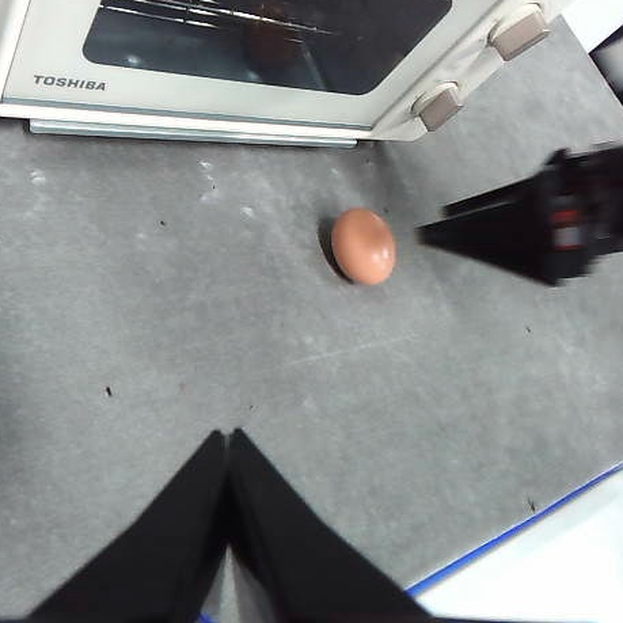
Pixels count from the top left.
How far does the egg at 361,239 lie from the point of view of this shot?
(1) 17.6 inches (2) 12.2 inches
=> 1
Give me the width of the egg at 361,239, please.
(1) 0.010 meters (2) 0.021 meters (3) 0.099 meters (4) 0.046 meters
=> 4
